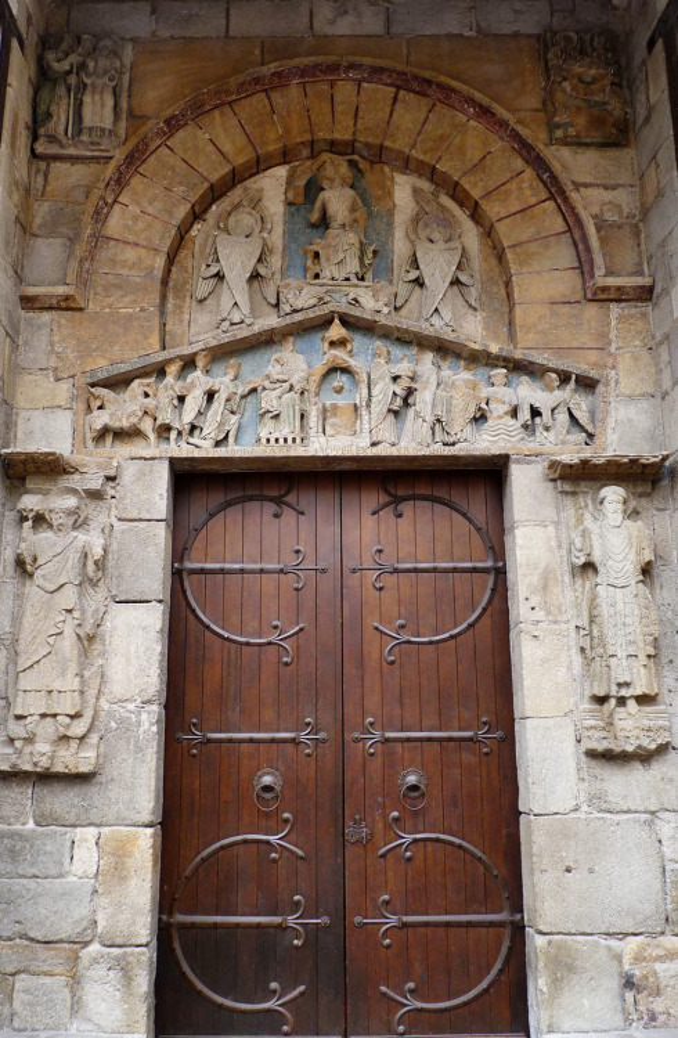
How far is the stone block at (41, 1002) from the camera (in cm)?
380.7
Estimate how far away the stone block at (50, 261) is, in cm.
458.6
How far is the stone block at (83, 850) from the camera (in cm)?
394.1
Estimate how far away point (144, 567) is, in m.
4.250
